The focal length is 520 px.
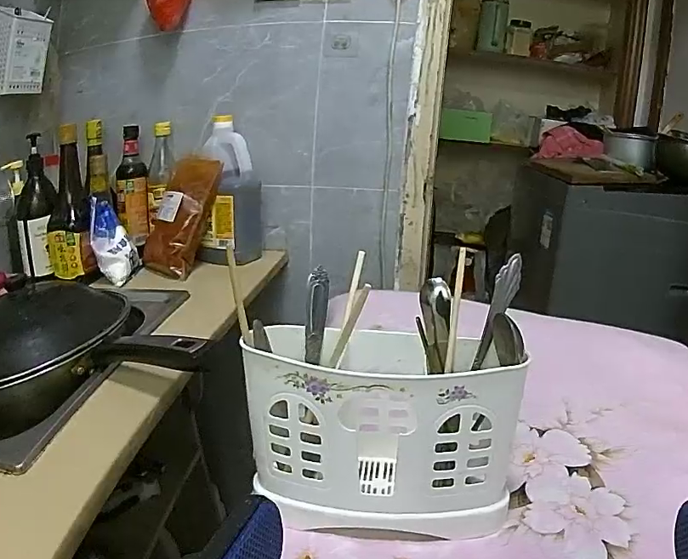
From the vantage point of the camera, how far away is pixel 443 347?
35.4 centimetres

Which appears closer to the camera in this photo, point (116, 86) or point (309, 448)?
point (309, 448)

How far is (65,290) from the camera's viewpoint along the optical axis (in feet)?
2.166

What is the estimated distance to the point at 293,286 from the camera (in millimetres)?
999

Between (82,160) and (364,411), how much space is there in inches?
34.93

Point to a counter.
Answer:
[3, 534]

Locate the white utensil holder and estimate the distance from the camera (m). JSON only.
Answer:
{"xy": [386, 432], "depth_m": 0.307}

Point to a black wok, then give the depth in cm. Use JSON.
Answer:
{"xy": [33, 356], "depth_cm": 52.6}

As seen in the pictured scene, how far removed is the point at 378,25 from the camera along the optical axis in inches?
32.67

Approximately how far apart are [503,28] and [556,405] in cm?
191.6

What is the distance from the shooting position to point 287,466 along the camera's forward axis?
33.3cm

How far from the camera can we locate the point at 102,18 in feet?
2.890

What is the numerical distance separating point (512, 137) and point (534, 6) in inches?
24.20

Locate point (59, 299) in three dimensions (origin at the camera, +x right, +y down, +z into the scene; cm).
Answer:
(-38.8, 1.2, 63.2)

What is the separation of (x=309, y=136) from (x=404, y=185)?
0.629 feet

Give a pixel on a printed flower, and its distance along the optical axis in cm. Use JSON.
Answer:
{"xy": [569, 496], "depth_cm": 35.1}

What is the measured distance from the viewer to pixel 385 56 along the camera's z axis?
84.7cm

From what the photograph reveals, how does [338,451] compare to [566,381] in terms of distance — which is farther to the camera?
[566,381]

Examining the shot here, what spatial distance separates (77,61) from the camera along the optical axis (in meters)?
0.911

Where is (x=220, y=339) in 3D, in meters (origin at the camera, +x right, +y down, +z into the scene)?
(-0.162, 0.073, 0.666)

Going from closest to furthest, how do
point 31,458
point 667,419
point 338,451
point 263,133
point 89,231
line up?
point 338,451
point 31,458
point 667,419
point 89,231
point 263,133
